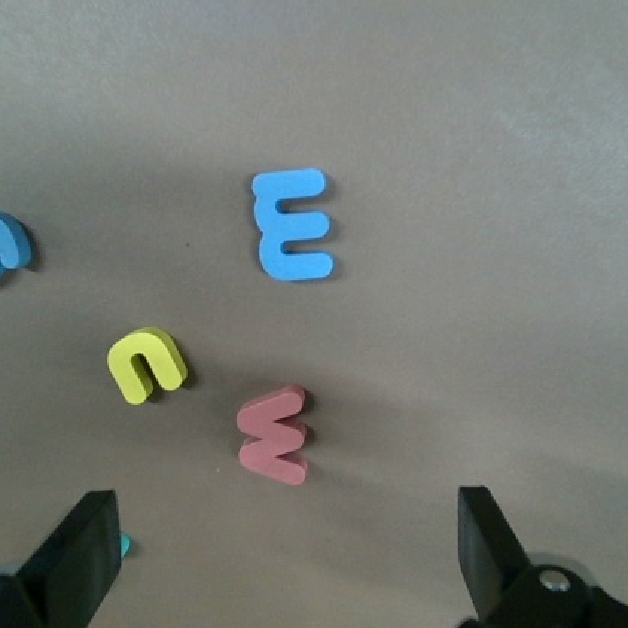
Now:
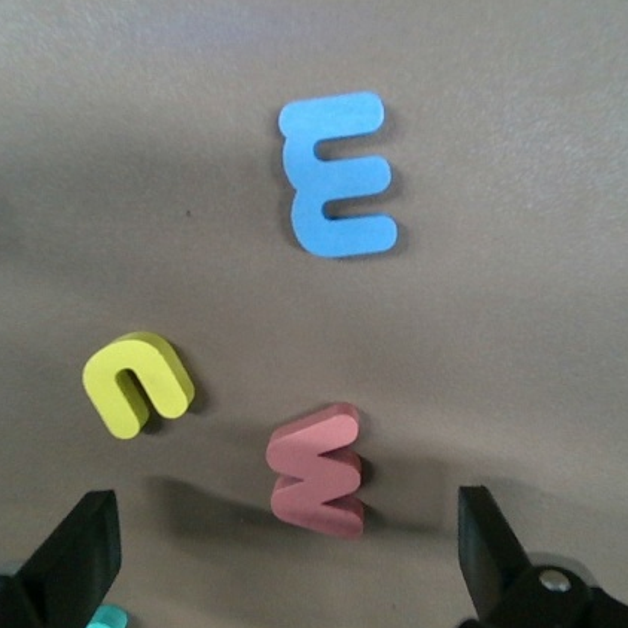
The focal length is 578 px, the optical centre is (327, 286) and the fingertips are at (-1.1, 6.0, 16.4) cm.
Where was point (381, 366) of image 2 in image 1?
[322, 359]
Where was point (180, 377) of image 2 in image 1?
[177, 361]
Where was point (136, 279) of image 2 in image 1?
[148, 289]
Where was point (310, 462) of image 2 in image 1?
[267, 426]
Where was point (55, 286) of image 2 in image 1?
[90, 292]
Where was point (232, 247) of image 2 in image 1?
[218, 270]
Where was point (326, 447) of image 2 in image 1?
[279, 415]
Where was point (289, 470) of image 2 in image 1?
[252, 432]
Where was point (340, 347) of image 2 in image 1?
[292, 344]
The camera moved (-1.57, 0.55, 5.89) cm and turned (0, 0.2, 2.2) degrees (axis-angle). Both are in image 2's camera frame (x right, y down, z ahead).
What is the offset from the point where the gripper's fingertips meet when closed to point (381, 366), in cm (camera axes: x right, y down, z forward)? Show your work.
In image 1: (322, 359)
Lens distortion: small
Without the rotation = (322, 359) rotated by (0, -0.2, -2.2) degrees = (323, 359)
Disparity in x = 323 - 381 = -58 px
Pixels from centre = 323 - 327 = -4 px
Depth = (focal length * move right - pixels from centre * move ahead) / disparity = (578 * (-1.57) - (-4) * 5.89) / (-58) = (-907.46 - (-23.56)) / (-58) = -883.9 / (-58) = 15.2 cm
Right of the camera = (x - centre x) * depth / focal length = (381 - 327) * 15.2 / 578 = 1.4 cm
Down from the camera = (y - centre y) * depth / focal length = (366 - 286) * 15.2 / 578 = 2.1 cm
Offset = (right, down, depth) - fingertips = (1.4, 2.1, 15.2) - (-1.1, 6.0, 16.4) = (2.5, -3.9, -1.2) cm
Is that point where the fingertips would close? no
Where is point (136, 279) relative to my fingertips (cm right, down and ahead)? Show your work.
In image 1: (148, 289)
Lens distortion: small
Without the rotation = (148, 289) rotated by (0, -0.2, -2.2) degrees = (146, 296)
Disparity in y = 296 - 279 = 17 px
Pixels from centre = 296 - 286 = 10 px
Depth = (focal length * move down - pixels from centre * move ahead) / disparity = (578 * 0.55 - 10 * 5.89) / 17 = (317.9 - 58.9) / 17 = 259 / 17 = 15.2 cm
Right of the camera = (x - centre x) * depth / focal length = (136 - 327) * 15.2 / 578 = -5.0 cm
Down from the camera = (y - centre y) * depth / focal length = (279 - 286) * 15.2 / 578 = -0.2 cm
Offset = (right, down, depth) - fingertips = (-5.0, -0.2, 15.2) - (-1.1, 6.0, 16.4) = (-3.9, -6.2, -1.2) cm
Is that point where the fingertips would close? no
